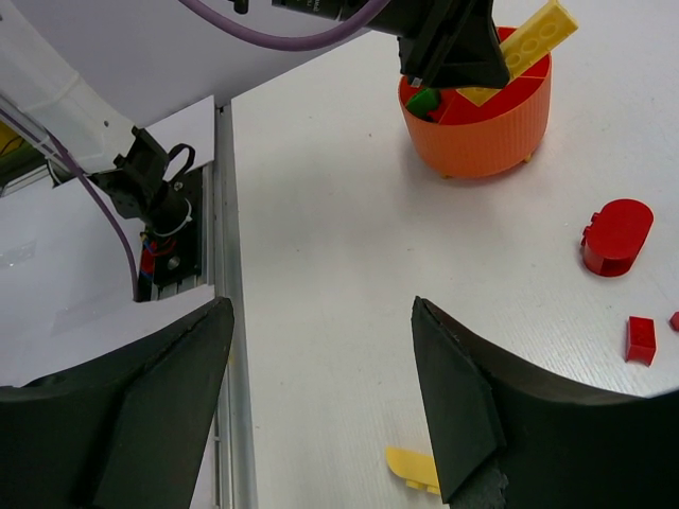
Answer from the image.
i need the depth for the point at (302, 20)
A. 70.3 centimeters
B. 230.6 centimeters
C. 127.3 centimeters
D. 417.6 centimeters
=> A
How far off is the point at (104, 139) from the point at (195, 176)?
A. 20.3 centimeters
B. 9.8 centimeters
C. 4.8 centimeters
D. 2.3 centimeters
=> A
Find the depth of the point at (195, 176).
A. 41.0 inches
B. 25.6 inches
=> B
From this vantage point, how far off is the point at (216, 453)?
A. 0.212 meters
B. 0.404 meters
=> B
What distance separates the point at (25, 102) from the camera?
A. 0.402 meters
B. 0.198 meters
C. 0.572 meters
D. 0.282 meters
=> A
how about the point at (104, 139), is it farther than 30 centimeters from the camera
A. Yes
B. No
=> A
